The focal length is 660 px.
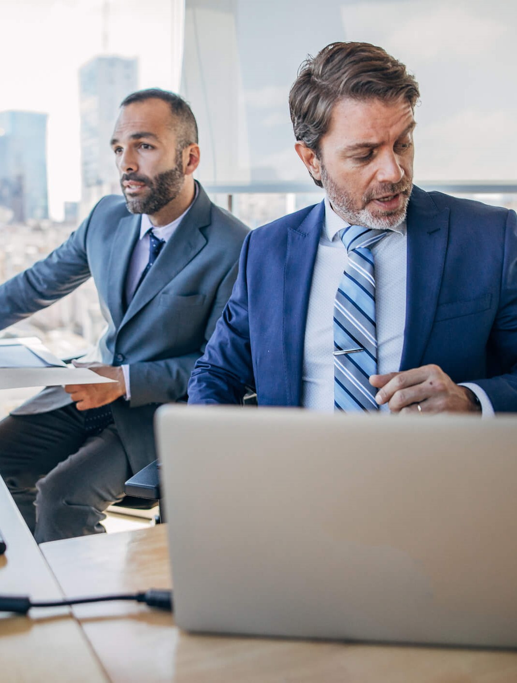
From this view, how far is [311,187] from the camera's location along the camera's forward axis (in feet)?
8.18

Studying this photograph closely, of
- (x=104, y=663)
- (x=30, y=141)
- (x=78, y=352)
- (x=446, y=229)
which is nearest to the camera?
(x=104, y=663)

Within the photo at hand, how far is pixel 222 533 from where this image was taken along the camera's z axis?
636 mm

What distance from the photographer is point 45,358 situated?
1.54 m

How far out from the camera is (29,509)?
2.09 m

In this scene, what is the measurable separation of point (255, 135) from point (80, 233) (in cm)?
77

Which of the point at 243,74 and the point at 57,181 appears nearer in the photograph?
the point at 243,74

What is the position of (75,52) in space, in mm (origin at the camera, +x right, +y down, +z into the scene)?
(-795, -1255, 2861)

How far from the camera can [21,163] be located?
287 cm

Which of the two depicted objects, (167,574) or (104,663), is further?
(167,574)

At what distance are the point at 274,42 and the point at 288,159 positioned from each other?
424 millimetres

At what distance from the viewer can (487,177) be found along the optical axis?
7.42ft

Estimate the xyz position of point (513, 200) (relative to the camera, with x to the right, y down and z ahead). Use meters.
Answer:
(0.92, -0.51, 2.37)

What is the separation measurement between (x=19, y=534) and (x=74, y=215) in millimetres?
2310

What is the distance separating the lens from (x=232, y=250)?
207 cm

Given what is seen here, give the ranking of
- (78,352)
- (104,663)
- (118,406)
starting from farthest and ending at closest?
(78,352)
(118,406)
(104,663)

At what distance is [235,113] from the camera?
2570 mm

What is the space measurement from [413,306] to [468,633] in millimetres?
864

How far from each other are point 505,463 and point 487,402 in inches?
29.9

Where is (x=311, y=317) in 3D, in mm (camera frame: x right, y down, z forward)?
(125, -57, 1536)

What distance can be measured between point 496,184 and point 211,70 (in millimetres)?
1169

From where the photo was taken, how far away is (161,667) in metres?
0.67

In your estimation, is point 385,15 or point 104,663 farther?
point 385,15
